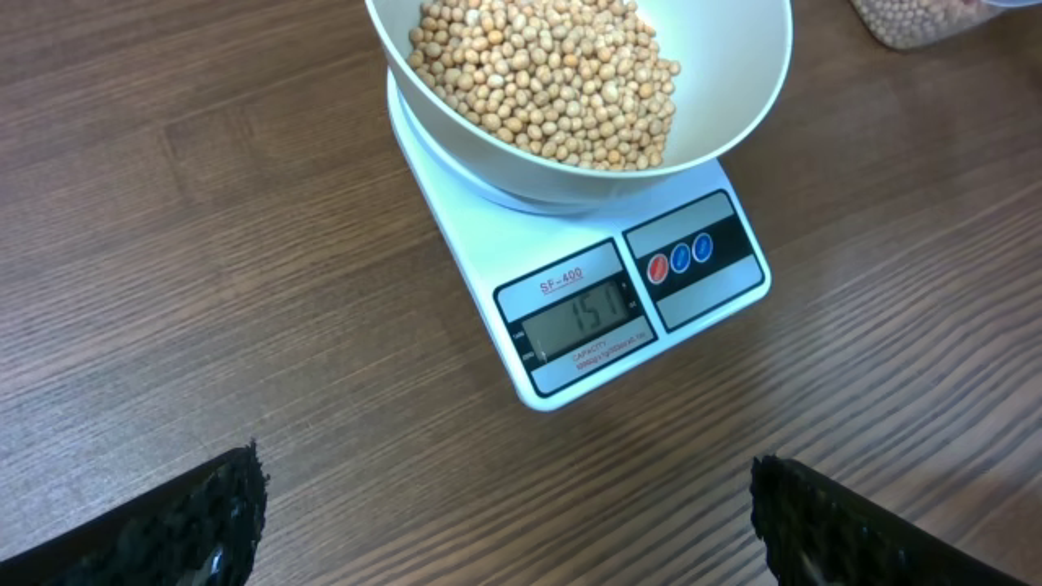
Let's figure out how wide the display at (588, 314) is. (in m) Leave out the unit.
0.021
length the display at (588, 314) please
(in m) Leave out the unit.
0.049
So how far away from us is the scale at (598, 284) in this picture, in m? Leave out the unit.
0.254
